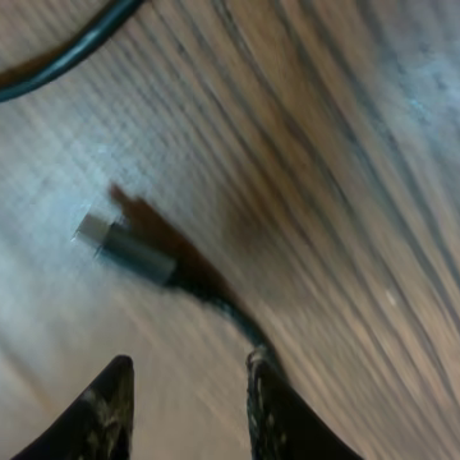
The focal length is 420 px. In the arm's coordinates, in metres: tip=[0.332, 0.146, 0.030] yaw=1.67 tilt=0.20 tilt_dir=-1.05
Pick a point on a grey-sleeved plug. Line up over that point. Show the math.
Grey-sleeved plug: at (120, 247)
Where the gripper would land: (213, 285)
Error right in the picture ≈ -0.027 m
Error up in the picture ≈ 0.012 m
Picture right, in the arm's axes = (cos(yaw), sin(yaw)) = (cos(1.67), sin(1.67)) = (-0.099, 0.995)
Picture up, in the arm's axes = (-sin(yaw), cos(yaw)) = (-0.995, -0.099)
Move = error right × picture right + error up × picture up = -0.027 × (-0.099, 0.995) + 0.012 × (-0.995, -0.099) = (-0.009, -0.028) m
Target = tip + move = (0.332, 0.146) + (-0.009, -0.028) = (0.323, 0.118) m
Distance to move = √((-0.009)² + (-0.028)²) = 0.029 m
Lined up before moving (within 0.02 m)? 0.029 ≥ 0.02, so no
